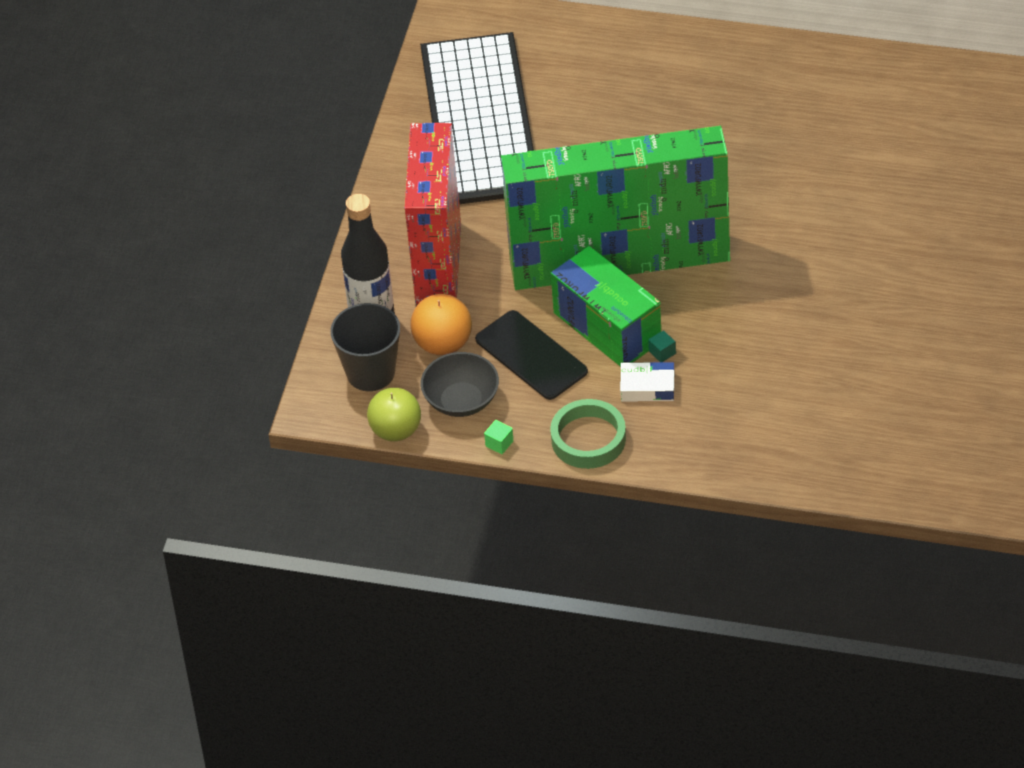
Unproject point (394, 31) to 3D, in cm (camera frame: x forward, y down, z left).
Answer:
(672.9, -57.5, 19.2)

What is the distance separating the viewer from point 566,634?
4.828 meters

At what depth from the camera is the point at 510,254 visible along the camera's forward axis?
5386 mm

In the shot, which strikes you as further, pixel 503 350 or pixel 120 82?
pixel 120 82

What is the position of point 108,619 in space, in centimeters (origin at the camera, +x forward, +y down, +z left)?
(597.9, 34.2, 58.5)

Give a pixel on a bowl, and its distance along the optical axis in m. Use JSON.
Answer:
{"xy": [459, 383], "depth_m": 5.299}

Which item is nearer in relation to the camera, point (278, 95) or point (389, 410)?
point (389, 410)

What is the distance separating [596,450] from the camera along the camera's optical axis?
17.022 ft

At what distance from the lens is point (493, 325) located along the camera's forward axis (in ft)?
17.567

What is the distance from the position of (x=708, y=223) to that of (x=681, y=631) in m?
0.765

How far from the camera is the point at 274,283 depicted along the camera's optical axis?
6.385m

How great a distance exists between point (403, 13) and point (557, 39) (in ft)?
3.578

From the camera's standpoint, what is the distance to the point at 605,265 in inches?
209.21

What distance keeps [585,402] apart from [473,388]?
6.03 inches

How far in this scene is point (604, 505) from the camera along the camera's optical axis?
6.063 metres

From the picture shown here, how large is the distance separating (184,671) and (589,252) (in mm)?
1000

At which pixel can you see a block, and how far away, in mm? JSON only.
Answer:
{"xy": [662, 346], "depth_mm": 5292}

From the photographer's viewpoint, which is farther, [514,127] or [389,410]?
[514,127]

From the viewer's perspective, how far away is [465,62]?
18.557 ft
